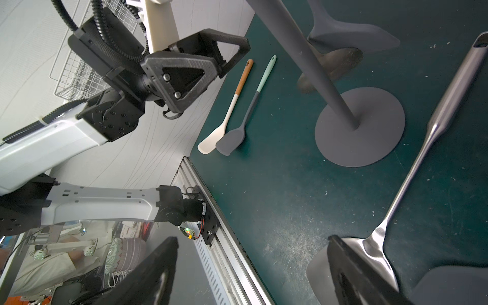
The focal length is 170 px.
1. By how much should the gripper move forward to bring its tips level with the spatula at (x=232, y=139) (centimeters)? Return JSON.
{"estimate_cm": 42.3}
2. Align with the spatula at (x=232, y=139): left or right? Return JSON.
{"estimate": "left"}
